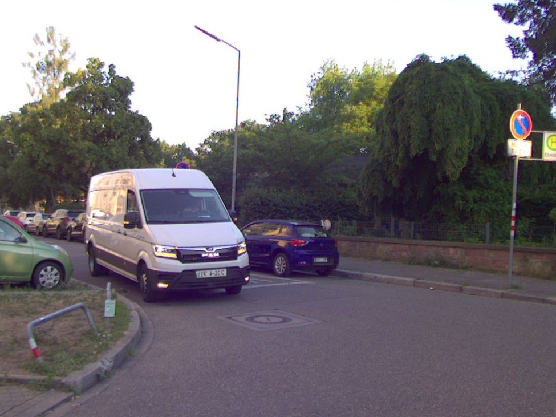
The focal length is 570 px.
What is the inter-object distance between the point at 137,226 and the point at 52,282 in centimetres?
213

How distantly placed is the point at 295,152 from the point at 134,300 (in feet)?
54.4

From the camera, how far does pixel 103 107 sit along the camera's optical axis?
4751 centimetres

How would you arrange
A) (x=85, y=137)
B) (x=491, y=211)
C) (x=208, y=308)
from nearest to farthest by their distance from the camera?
(x=208, y=308) → (x=491, y=211) → (x=85, y=137)

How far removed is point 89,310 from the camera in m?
8.35

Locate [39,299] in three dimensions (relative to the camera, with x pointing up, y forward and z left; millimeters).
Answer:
(-1463, 9023, 3977)

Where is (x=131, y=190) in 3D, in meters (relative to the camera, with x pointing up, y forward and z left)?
(0.36, 11.56, 3.07)

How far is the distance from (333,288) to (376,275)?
3.26 meters

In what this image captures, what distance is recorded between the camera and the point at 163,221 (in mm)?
10456

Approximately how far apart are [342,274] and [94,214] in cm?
673

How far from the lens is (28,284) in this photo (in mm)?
10903

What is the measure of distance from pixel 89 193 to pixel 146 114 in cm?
2999

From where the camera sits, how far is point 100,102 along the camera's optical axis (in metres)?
42.0

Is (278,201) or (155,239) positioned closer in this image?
(155,239)

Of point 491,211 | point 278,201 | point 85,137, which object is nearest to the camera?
point 491,211

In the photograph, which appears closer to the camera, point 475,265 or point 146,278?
point 146,278

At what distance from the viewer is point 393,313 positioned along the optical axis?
884cm

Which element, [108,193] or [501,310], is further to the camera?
[108,193]

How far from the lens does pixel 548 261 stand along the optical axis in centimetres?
1415

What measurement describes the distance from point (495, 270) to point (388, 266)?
268 centimetres

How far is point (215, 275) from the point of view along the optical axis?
32.9 ft

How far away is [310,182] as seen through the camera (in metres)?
27.8

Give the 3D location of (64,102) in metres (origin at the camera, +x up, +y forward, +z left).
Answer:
(7.89, 42.42, 16.54)
